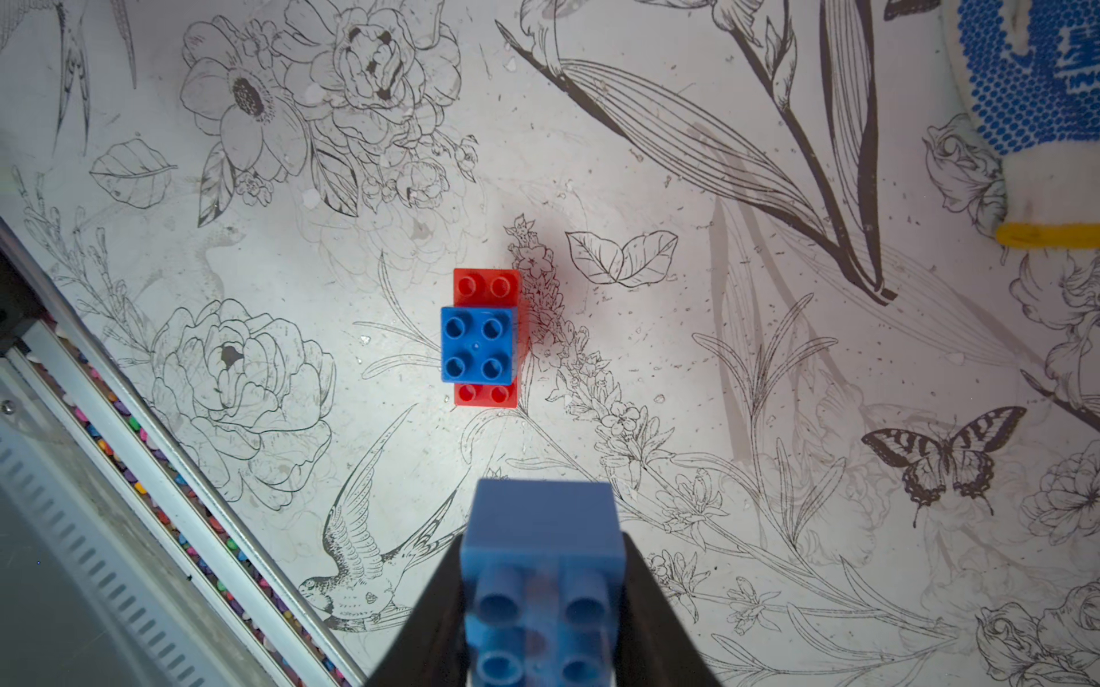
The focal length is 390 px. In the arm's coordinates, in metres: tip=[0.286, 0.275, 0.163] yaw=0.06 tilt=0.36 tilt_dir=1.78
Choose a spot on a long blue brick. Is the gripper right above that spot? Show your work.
Long blue brick: pixel (545, 522)
Going straight down, the gripper lands at: (543, 557)
Offset right in the picture: about 0.001 m
Offset up in the picture: about 0.017 m
Picture right, in the arm's axes = (cos(yaw), sin(yaw)) = (cos(0.06), sin(0.06)) = (0.998, 0.060)
Picture up, in the arm's axes = (-sin(yaw), cos(yaw)) = (-0.060, 0.998)
Move = offset right * picture right + offset up * picture up = 0.001 * (0.998, 0.060) + 0.017 * (-0.060, 0.998) = (0.000, 0.017) m
Target = tip + move = (0.286, 0.275) + (0.000, 0.017) = (0.286, 0.292) m
Distance to move = sqrt(0.000^2 + 0.017^2) = 0.017 m
Lined up (within 0.02 m)? 0.017 < 0.02, so yes
